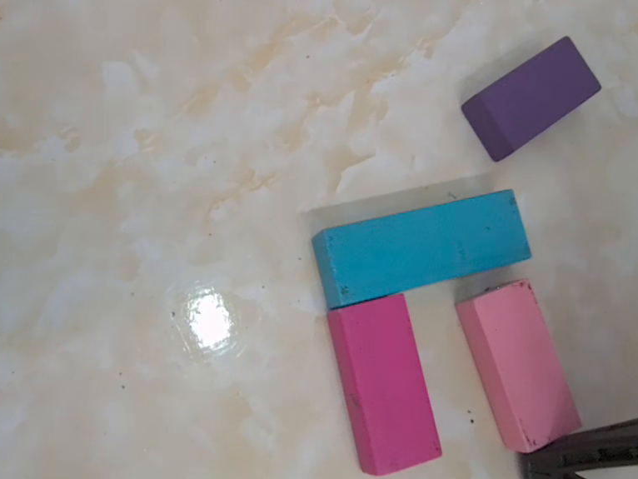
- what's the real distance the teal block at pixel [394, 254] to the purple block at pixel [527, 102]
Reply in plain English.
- Somewhere around 9.6 centimeters.
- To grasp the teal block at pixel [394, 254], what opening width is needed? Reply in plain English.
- Maybe 2.9 centimeters.
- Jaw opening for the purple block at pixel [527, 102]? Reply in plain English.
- Looks like 2.9 centimeters.
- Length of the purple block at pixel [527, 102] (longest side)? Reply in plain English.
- I make the purple block at pixel [527, 102] about 6.3 centimeters.
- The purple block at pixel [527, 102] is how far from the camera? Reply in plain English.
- It's about 25.2 centimeters away.
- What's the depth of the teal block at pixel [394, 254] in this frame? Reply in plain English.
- Depth: 22.4 centimeters.
